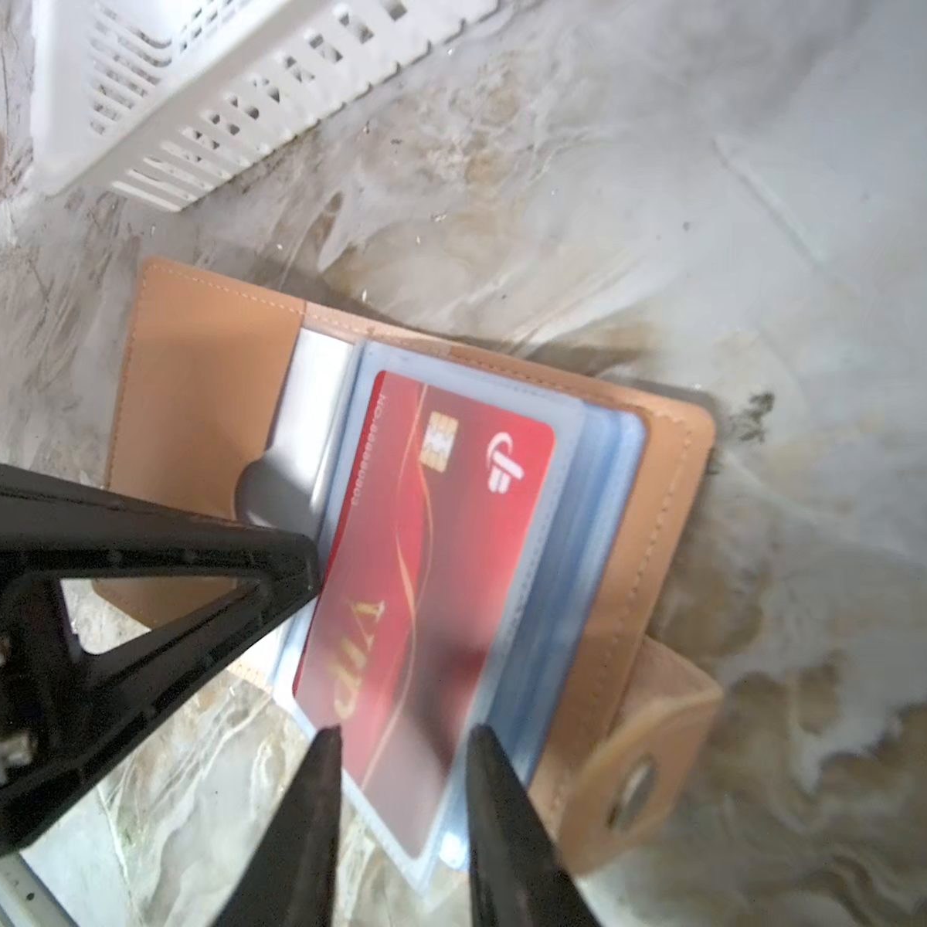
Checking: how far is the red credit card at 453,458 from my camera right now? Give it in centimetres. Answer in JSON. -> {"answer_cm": 11}
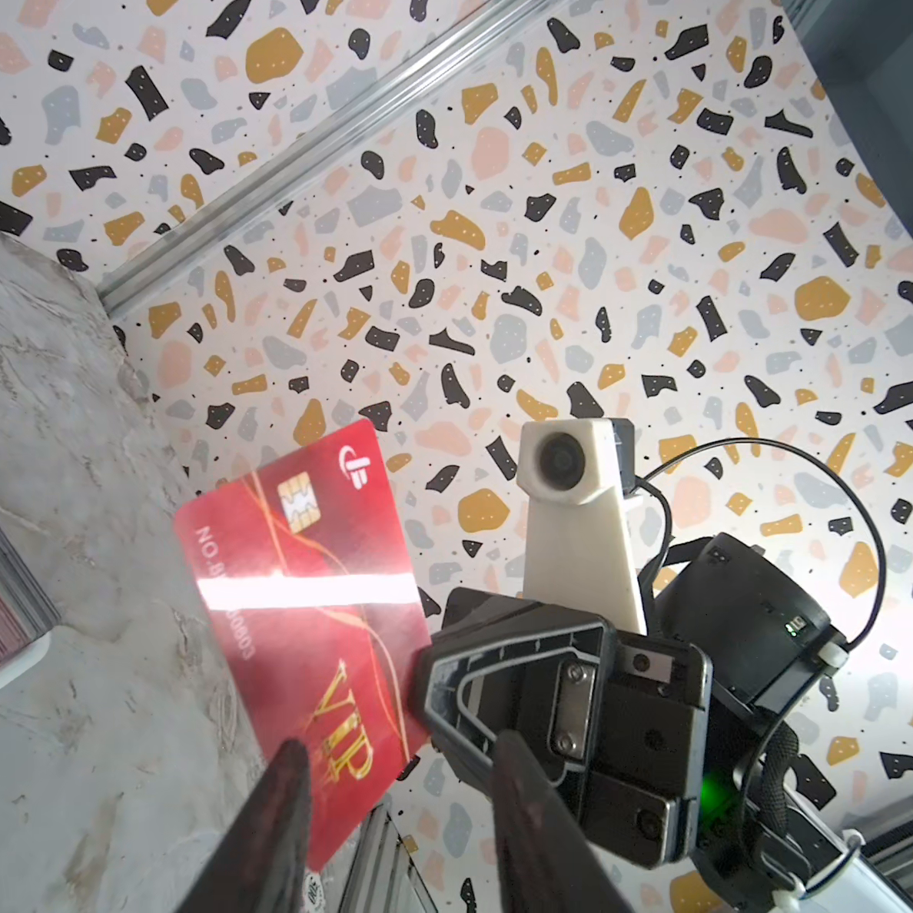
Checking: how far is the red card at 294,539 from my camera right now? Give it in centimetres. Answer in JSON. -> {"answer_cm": 12}
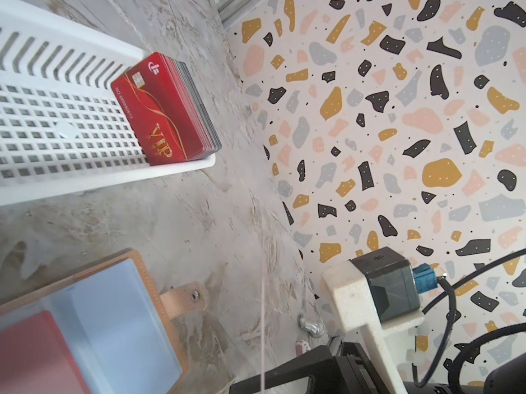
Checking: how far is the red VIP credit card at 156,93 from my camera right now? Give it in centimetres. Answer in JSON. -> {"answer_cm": 27}
